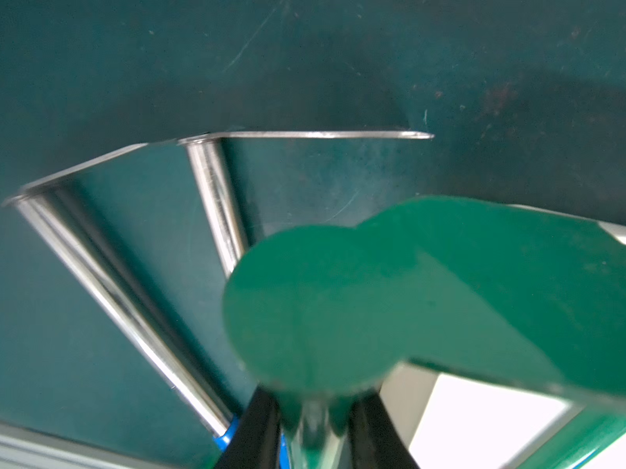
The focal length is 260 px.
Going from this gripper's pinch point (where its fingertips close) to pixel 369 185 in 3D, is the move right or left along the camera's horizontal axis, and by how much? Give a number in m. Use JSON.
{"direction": "right", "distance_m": 0.038}

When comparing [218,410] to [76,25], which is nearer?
[76,25]

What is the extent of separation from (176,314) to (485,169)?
26.0 centimetres

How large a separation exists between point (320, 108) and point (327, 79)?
0.016m

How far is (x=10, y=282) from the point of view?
0.233 metres

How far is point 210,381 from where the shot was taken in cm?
25.3

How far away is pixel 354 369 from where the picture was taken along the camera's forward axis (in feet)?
0.215

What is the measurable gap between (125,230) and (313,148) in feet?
0.524

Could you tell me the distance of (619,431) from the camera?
0.673 ft

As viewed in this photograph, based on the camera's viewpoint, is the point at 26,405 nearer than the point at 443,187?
No

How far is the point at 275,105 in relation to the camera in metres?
0.167

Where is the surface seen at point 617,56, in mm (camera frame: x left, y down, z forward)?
(-169, -92, 143)

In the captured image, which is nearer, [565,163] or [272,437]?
[272,437]

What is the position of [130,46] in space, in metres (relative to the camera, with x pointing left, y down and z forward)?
(0.114, -0.111, 0.162)

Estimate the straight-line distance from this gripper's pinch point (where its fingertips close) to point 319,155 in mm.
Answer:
125

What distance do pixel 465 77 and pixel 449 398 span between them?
0.763ft

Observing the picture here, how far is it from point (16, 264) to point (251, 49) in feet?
0.856

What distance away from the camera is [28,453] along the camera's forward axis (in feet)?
1.030

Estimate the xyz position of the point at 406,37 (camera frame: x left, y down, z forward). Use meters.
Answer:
(-0.054, -0.106, 0.148)

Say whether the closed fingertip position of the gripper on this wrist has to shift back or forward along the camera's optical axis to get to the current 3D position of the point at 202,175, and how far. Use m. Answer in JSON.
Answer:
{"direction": "forward", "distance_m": 0.063}

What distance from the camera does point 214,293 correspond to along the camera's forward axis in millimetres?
220

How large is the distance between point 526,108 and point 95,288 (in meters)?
0.312

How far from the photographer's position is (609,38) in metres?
0.140

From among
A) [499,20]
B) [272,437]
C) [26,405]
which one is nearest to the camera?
[272,437]

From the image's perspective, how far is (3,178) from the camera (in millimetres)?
200

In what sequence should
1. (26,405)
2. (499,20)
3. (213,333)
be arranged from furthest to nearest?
(26,405) > (213,333) > (499,20)

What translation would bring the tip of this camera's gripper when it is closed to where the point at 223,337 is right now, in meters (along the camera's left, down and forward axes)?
(0.079, 0.036, 0.137)
